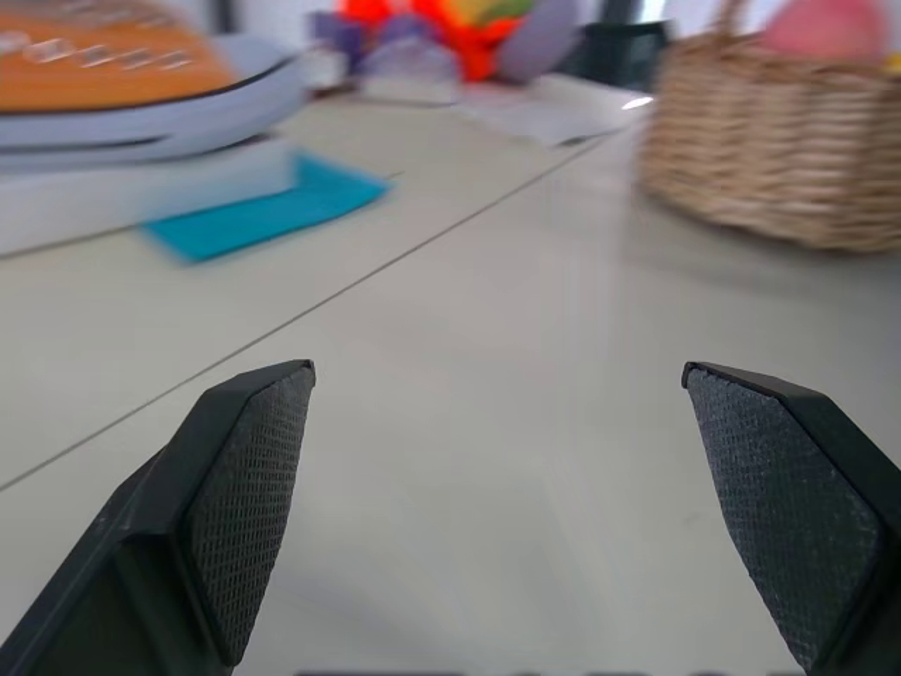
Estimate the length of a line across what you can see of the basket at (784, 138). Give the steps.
Actual size ≈ 9.6 cm
Edge pixels: (761, 232), (805, 59)
Size in pixels = √((805 − 761)² + (232 − 59)²) = 179 px
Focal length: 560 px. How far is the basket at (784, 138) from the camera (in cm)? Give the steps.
Distance = focal length × actual size / size in pixels = 560 × 9.6 / 179 = 30.0 cm
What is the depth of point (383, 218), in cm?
33.4
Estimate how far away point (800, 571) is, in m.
0.07
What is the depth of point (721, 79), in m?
0.33
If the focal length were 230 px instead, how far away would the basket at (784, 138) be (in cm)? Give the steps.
Distance = focal length × actual size / size in pixels = 230 × 9.6 / 179 = 12.3 cm
